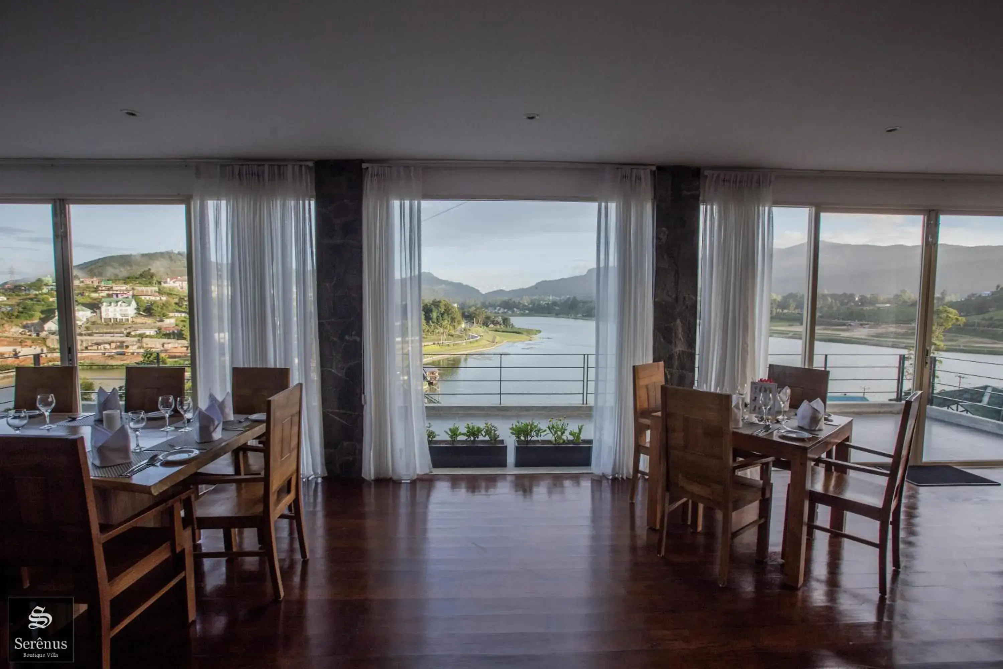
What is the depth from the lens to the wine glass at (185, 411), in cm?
279.3
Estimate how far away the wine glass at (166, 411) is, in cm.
265.6
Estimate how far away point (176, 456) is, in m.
2.08
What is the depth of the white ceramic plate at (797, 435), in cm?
253.5
